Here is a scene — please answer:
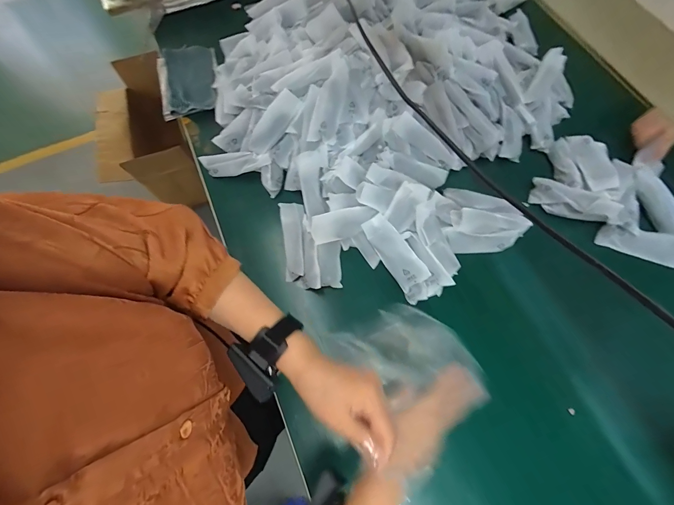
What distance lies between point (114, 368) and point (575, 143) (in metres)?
0.853

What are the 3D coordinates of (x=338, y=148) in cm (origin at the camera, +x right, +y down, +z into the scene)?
(0.2, -20.3, 60.9)

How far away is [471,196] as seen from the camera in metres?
0.626

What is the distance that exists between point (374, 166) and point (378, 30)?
31.7 centimetres

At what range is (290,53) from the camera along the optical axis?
66.6cm

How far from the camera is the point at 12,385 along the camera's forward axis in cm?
16.1

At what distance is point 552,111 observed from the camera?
70.8 centimetres

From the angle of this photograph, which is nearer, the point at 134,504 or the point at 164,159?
the point at 134,504

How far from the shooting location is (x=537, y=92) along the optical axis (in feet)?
2.297

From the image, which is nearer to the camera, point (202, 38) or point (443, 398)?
point (443, 398)

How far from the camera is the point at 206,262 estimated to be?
0.333m

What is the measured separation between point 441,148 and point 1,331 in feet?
2.136

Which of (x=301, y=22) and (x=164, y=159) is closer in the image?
(x=301, y=22)

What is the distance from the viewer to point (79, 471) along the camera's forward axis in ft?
0.547

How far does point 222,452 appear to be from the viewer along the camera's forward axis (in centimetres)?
26.2

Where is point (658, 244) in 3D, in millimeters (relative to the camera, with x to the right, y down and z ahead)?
(610, -15, 590)

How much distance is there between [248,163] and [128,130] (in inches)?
42.37

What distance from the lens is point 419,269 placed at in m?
0.550

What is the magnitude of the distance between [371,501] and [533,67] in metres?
0.923

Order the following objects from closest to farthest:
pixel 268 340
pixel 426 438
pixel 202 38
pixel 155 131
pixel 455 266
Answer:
pixel 268 340 < pixel 426 438 < pixel 455 266 < pixel 202 38 < pixel 155 131

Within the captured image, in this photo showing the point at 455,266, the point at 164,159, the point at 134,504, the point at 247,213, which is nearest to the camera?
the point at 134,504

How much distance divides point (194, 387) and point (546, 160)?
2.649 ft

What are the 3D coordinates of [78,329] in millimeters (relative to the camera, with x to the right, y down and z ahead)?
(-166, 50, 200)
